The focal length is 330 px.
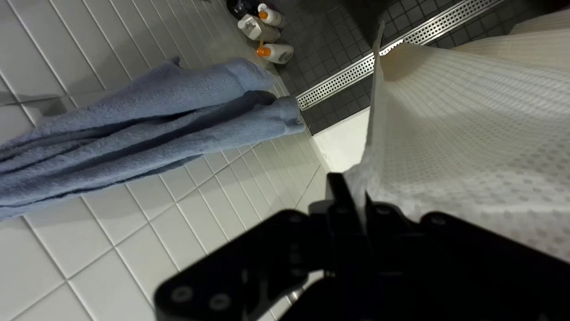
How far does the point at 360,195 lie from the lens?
0.14 metres

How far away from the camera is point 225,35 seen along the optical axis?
1.15 m

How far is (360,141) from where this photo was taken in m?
1.49

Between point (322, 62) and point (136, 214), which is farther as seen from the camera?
point (322, 62)

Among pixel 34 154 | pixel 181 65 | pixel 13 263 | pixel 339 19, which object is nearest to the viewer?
pixel 34 154

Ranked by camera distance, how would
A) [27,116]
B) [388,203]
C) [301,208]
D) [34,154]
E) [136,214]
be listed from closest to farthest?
1. [388,203]
2. [34,154]
3. [27,116]
4. [136,214]
5. [301,208]

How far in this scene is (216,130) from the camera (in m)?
0.57

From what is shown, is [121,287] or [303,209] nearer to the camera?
[121,287]

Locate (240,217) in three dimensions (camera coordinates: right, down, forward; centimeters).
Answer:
(-10.7, 13.4, 77.5)

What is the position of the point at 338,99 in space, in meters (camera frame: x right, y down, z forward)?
(0.238, -0.273, 1.462)

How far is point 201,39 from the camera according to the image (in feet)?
3.20

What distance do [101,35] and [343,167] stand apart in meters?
1.15

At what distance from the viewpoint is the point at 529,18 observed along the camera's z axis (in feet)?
3.89

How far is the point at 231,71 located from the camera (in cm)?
66.3

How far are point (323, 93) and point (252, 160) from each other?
665 millimetres

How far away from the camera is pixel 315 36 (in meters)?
1.41

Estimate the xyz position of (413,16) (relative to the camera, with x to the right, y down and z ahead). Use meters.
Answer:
(0.504, -0.567, 1.283)

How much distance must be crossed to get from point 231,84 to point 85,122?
12.51 inches

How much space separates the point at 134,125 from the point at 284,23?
1136 millimetres

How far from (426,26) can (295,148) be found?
0.70 meters

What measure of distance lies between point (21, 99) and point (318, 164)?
1.11 m

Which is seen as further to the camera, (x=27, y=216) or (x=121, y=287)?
(x=121, y=287)

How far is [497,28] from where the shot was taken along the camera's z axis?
1.22m
